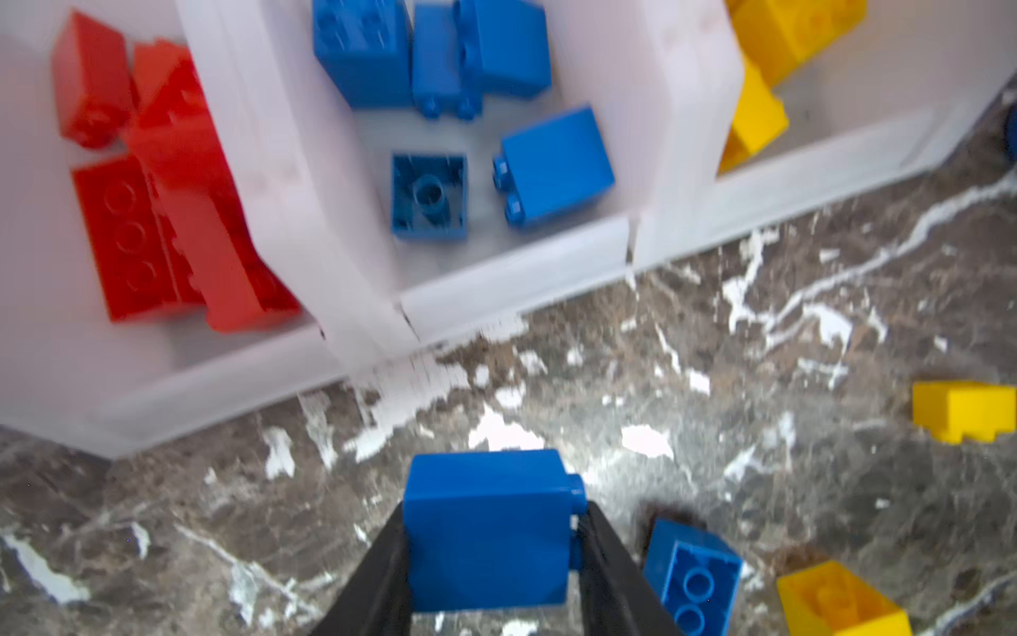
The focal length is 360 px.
Operator: Turn the photo upside down with a half-turn. Is the blue brick located at column 362, row 29 then to the right or left of the yellow brick located at column 831, row 603?
Robot: Right.
Operator: Trading the positions of the yellow brick located at column 831, row 603 and the blue lego located at column 489, row 506, which of them, the blue lego located at column 489, row 506 or the yellow brick located at column 831, row 603, moves to the left?
Robot: The yellow brick.
Operator: If the blue lego located at column 489, row 506 were picked up and set down right beside the yellow brick located at column 831, row 603, would it have moved mostly toward the camera or away from the camera?
Robot: Away from the camera.
